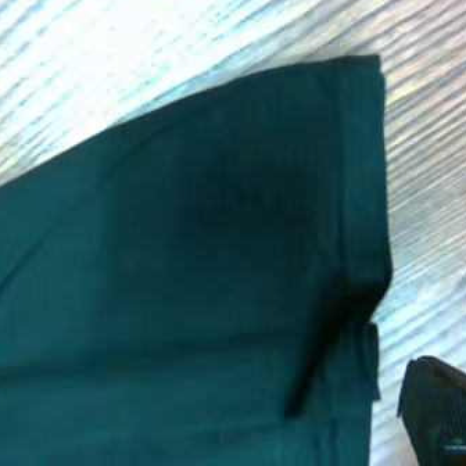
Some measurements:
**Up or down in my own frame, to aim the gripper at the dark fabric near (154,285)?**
It's down in the gripper's frame.

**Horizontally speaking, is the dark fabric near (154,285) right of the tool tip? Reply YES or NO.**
NO.

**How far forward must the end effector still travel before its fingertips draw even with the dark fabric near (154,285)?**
That'd be 123 millimeters.

